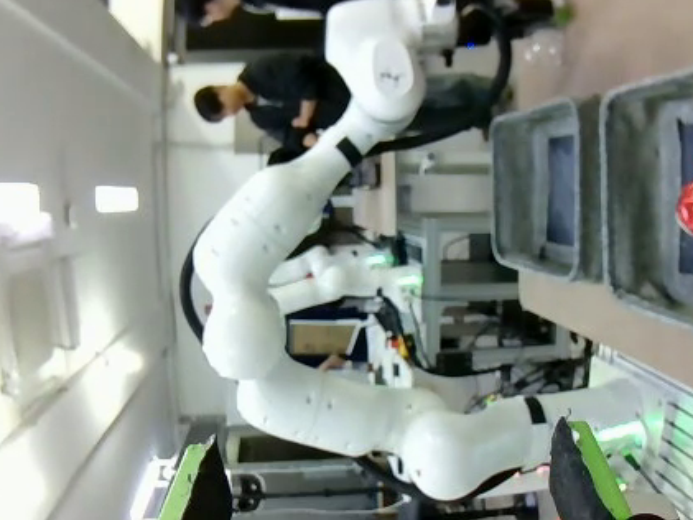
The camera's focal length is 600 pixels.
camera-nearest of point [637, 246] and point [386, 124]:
Point [637, 246]
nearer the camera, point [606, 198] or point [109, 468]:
Point [606, 198]
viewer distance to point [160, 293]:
535 cm
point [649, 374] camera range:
85 cm
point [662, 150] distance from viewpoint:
58 cm
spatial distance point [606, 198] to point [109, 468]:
375 cm
